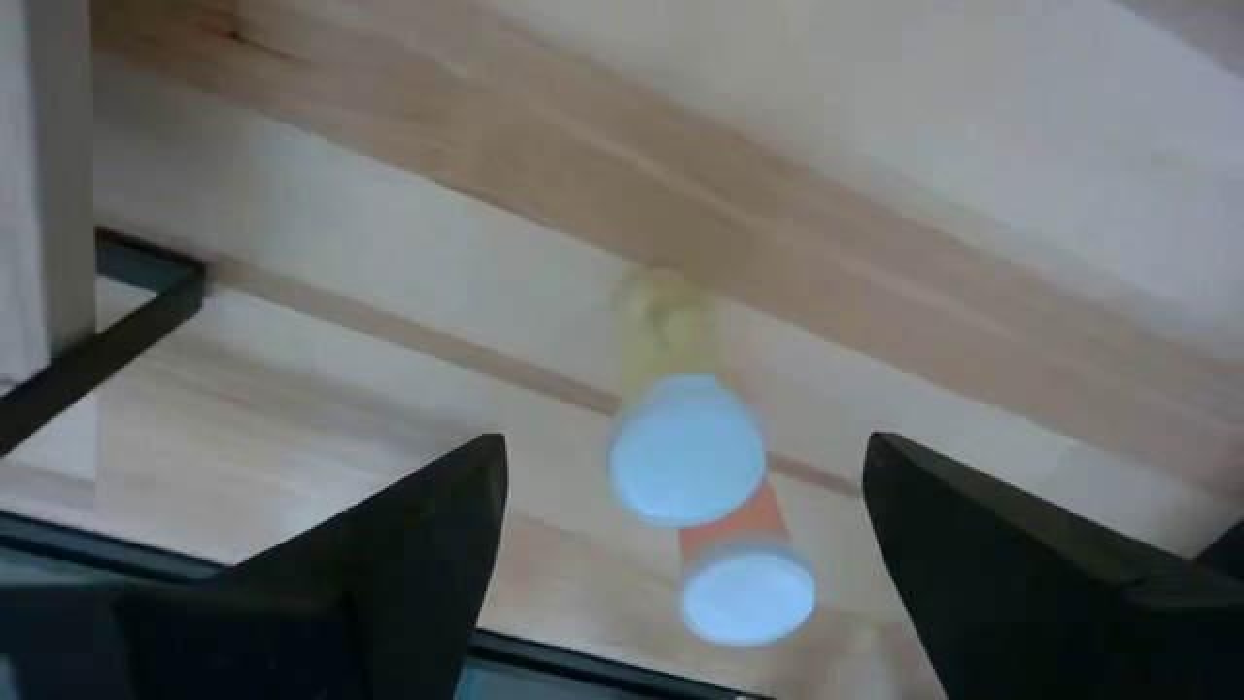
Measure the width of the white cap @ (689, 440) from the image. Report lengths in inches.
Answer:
1.1 in
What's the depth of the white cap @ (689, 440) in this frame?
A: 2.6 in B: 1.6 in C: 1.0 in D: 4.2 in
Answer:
D
